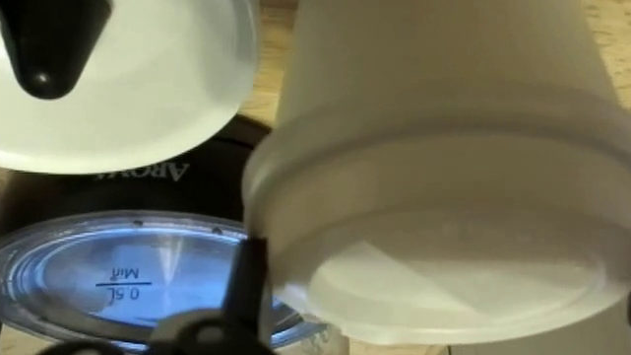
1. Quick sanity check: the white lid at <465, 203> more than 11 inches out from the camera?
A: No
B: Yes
A
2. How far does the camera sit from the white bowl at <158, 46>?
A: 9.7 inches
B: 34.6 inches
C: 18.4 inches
A
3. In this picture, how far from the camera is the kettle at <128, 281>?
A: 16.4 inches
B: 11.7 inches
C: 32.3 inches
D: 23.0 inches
B
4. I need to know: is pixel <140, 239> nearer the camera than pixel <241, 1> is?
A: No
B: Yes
A
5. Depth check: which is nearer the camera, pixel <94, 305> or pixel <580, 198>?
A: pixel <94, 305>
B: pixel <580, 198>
B
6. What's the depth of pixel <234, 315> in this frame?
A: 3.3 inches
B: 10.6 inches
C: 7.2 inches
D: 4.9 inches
D
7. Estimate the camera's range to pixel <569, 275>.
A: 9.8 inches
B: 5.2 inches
B
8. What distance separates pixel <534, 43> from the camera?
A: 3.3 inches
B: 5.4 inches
B
